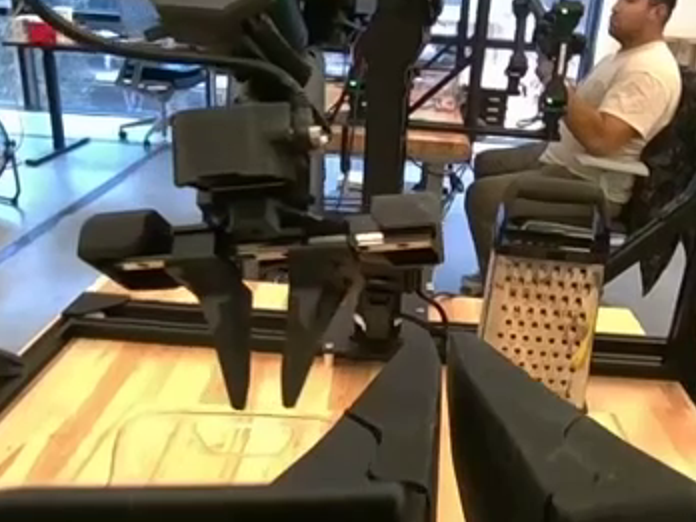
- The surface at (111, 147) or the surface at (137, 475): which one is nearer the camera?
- The surface at (137, 475)
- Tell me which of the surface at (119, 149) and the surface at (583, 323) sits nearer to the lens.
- The surface at (583, 323)
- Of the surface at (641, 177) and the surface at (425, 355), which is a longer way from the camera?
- The surface at (641, 177)
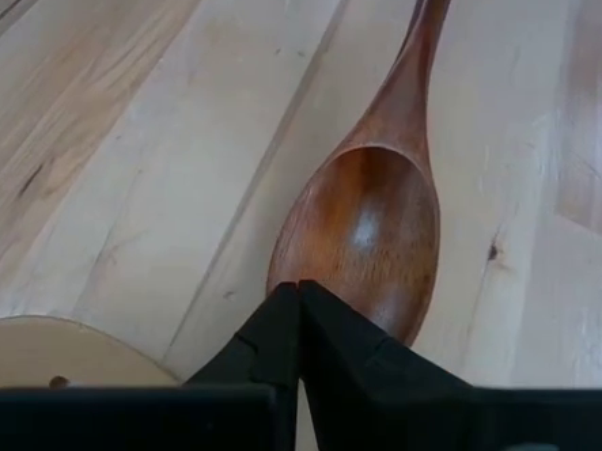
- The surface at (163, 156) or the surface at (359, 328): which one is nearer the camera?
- The surface at (359, 328)
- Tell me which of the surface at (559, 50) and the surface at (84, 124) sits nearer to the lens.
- The surface at (84, 124)
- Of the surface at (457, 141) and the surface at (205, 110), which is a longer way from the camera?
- The surface at (457, 141)
